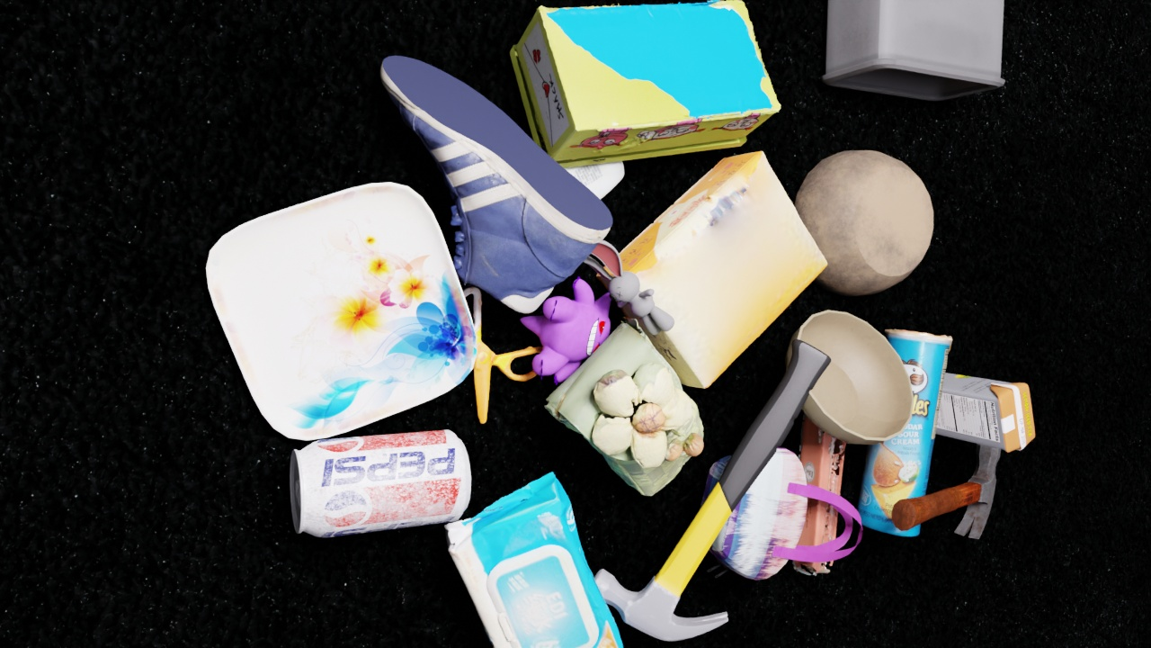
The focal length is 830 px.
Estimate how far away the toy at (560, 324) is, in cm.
76.2
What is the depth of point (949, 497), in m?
0.930
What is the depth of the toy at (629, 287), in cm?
73.2
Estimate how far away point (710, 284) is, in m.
0.773
